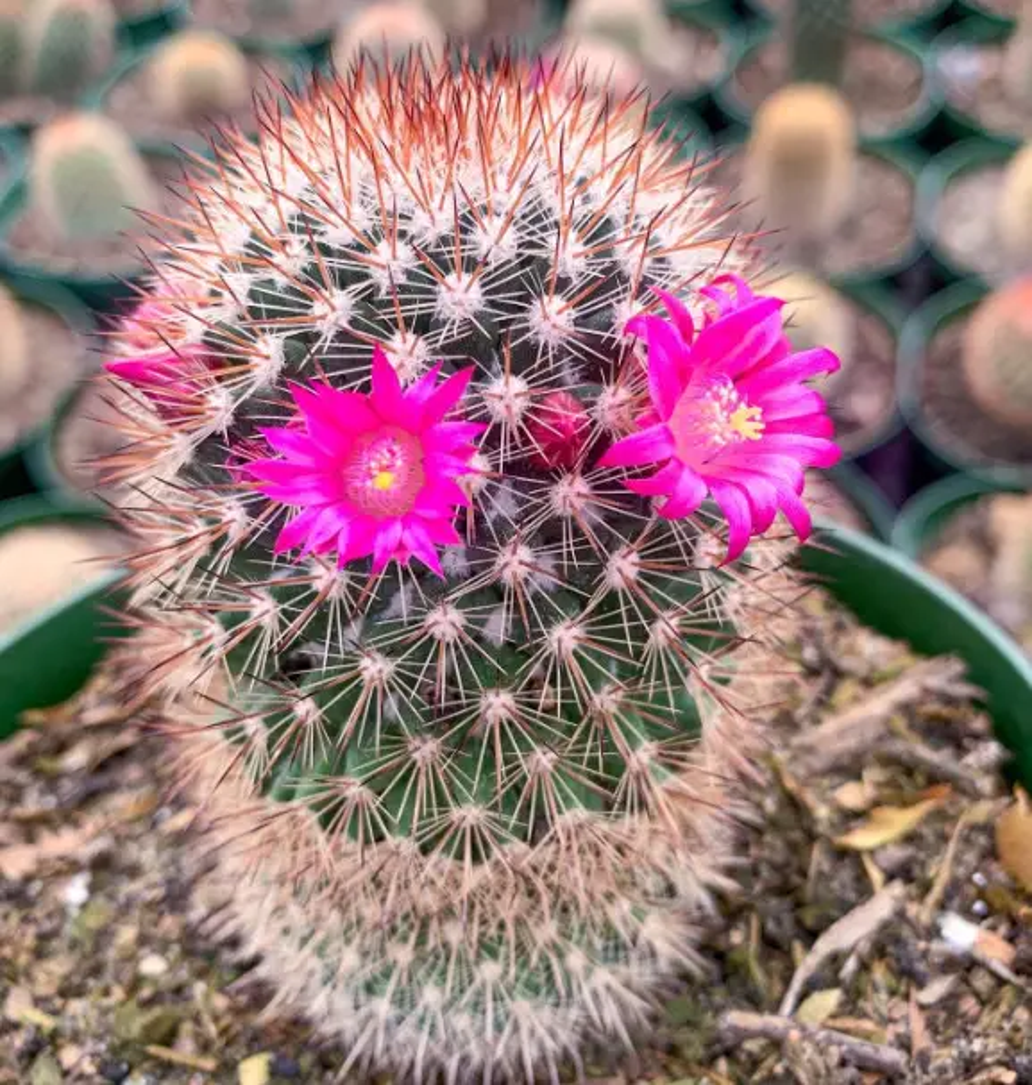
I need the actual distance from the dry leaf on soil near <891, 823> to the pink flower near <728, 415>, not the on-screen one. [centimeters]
Just about 5.6cm.
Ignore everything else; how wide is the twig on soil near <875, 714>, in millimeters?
Close to 3mm.
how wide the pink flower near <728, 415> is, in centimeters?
roughly 1.9cm
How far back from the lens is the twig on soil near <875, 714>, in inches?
Roughly 7.1in.
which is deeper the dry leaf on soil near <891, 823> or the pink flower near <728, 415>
The dry leaf on soil is farther.
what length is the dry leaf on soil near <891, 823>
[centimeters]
About 1.2cm.
